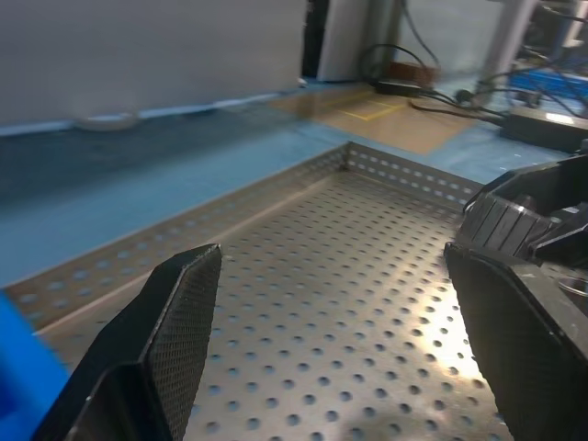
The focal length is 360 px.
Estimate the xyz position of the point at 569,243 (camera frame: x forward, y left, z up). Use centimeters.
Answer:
(15.4, -11.9, -0.9)

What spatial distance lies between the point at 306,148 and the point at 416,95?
552 millimetres

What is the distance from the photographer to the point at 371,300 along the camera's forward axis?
271 millimetres

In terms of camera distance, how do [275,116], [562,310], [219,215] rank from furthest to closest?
[275,116], [219,215], [562,310]

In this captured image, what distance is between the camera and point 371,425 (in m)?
0.19

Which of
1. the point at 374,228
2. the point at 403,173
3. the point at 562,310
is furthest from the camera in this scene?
the point at 403,173

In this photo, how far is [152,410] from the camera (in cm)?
6.2

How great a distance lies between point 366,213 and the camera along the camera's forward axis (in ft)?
1.27

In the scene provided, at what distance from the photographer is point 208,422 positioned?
181 millimetres

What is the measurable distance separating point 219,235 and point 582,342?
281 mm

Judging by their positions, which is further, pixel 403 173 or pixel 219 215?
pixel 403 173

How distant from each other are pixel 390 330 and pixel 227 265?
133mm

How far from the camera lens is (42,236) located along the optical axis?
297mm

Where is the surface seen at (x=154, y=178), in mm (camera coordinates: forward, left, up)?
(406, 158, 49)

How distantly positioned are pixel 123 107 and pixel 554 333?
60.1cm

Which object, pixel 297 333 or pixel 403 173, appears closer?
pixel 297 333

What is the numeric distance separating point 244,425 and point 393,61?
1107mm

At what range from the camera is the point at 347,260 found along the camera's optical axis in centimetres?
31.2

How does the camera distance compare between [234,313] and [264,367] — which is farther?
[234,313]

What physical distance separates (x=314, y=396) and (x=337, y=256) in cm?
13.6

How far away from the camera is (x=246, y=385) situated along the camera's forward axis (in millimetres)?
201

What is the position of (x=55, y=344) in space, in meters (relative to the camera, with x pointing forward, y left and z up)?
(0.209, 0.140, -0.072)

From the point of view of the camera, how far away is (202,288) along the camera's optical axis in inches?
3.49
